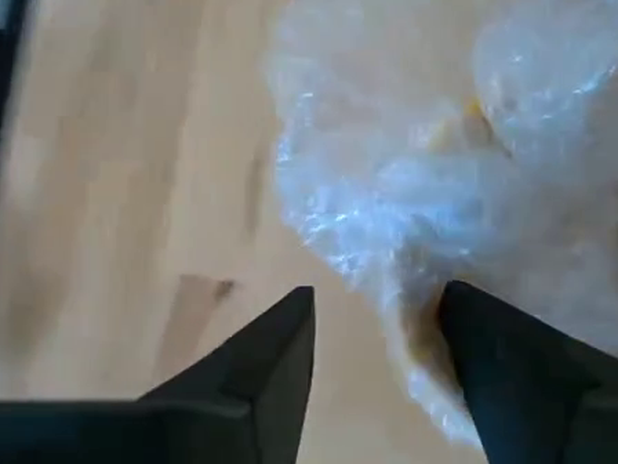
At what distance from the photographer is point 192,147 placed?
0.207 meters

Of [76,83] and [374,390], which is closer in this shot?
[374,390]

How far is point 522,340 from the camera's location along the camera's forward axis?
73 millimetres

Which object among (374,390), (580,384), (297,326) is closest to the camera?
(580,384)

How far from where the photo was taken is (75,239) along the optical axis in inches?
8.40

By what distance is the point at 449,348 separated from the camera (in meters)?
0.096

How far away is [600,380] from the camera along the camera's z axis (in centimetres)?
6.0

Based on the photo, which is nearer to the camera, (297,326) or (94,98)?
(297,326)

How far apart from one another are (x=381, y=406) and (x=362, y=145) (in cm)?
10.9

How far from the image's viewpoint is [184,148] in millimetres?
208

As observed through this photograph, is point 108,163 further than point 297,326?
Yes

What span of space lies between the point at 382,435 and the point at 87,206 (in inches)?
6.52

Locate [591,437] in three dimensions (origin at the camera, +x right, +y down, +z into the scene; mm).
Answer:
(34, 25, 52)

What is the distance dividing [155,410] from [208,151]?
0.594ft

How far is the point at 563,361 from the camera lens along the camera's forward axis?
6.6cm

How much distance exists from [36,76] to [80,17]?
0.036 metres

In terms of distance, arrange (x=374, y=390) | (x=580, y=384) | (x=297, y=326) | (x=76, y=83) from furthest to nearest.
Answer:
(x=76, y=83) → (x=374, y=390) → (x=297, y=326) → (x=580, y=384)

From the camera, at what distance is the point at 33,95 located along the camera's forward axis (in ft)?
0.737

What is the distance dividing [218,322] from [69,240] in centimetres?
8.1

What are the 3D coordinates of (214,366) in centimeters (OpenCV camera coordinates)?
(-1.4, 1.9, 6.6)

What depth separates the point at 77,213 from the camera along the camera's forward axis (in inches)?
8.44

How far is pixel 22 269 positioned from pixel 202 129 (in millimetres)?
106

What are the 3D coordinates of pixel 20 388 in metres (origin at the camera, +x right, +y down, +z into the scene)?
(-0.131, 0.071, 0.211)
